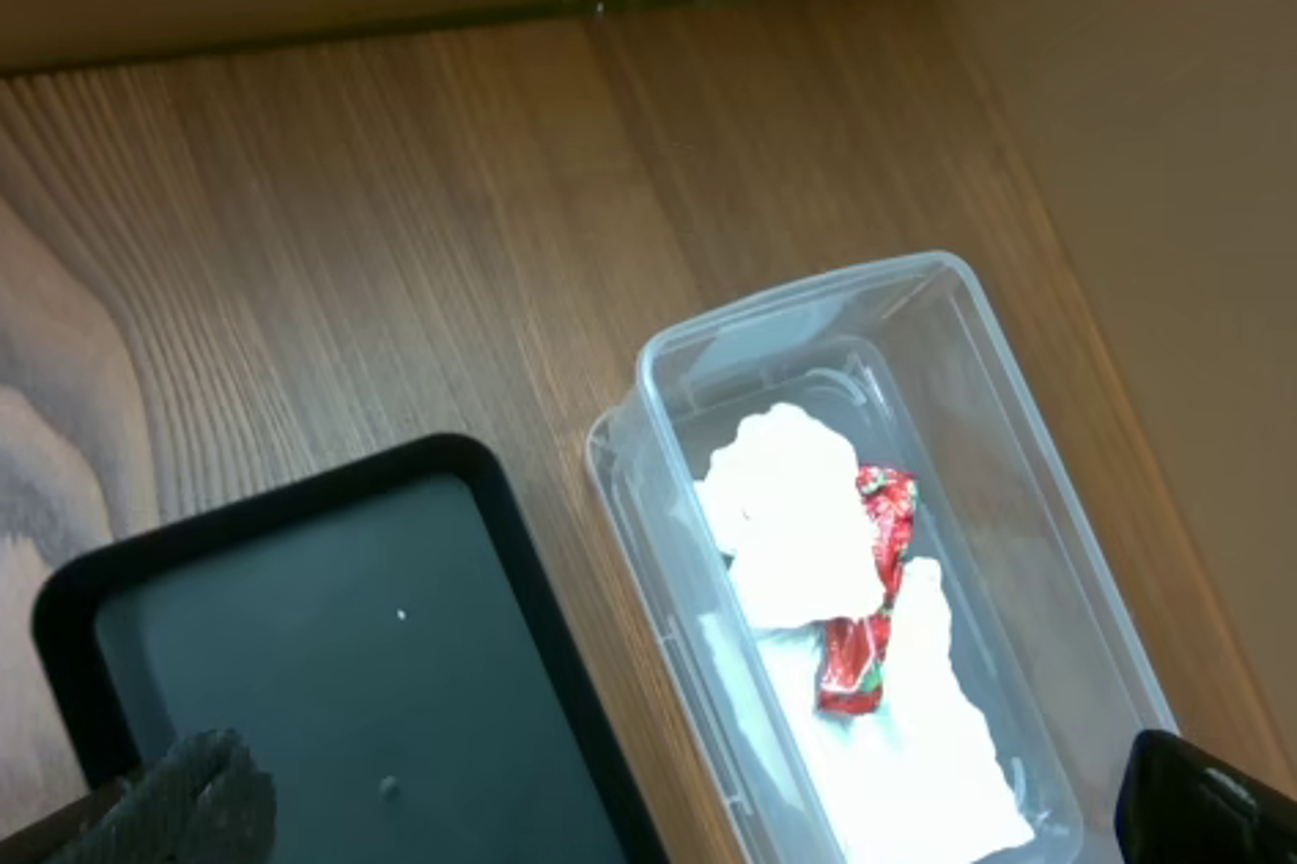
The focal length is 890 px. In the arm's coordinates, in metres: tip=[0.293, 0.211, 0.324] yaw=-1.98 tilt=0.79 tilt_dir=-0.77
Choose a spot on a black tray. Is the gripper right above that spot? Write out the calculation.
Black tray: pixel (324, 621)
Spot straight below the gripper: (441, 721)
Offset right in the image ≈ -0.053 m
Offset up in the image ≈ 0.042 m
Image right, in the arm's axes = (cos(yaw), sin(yaw)) = (cos(-1.98), sin(-1.98)) = (-0.398, -0.917)
Image up, in the arm's axes = (-sin(yaw), cos(yaw)) = (0.917, -0.398)
Move = offset right * image right + offset up * image up = -0.053 * (-0.398, -0.917) + 0.042 * (0.917, -0.398) = (0.060, 0.032) m
Goal = tip + move = (0.293, 0.211) + (0.060, 0.032) = (0.353, 0.243) m
Length of the move = sqrt(0.060^2 + 0.032^2) = 0.068 m
Lined up (within 0.02 m)? 0.068 >= 0.02, so no
